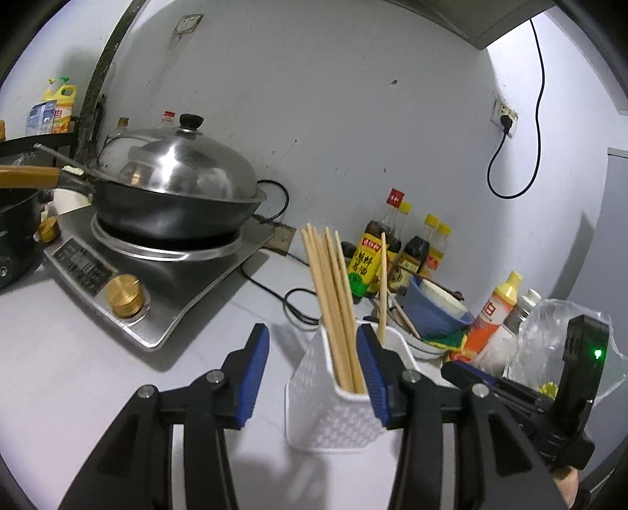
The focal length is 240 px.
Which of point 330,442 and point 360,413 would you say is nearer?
point 360,413

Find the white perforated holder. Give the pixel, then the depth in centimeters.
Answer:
(329, 396), 16.0 centimeters

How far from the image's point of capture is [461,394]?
67 millimetres

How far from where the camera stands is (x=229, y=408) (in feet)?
0.21

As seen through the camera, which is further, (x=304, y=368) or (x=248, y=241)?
(x=248, y=241)

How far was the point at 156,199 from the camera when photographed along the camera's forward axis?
21.4 centimetres

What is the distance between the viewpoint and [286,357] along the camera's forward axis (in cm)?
31.9

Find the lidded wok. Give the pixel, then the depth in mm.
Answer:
(172,188), 240 mm

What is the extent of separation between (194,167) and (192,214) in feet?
0.22

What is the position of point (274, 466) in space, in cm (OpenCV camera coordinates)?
(-3.5, 19.2, 17.1)

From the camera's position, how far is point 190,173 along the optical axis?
0.26 metres

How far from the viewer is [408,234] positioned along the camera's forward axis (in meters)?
0.59

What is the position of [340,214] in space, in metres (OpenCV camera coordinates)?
(0.074, -0.134, 0.591)

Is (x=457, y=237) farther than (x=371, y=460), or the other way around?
(x=457, y=237)

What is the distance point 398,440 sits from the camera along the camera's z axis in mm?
236

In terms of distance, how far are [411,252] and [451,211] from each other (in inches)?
7.07

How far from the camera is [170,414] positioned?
6.1 centimetres

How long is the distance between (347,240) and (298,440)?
49.8cm

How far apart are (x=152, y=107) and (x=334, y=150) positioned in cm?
60.3
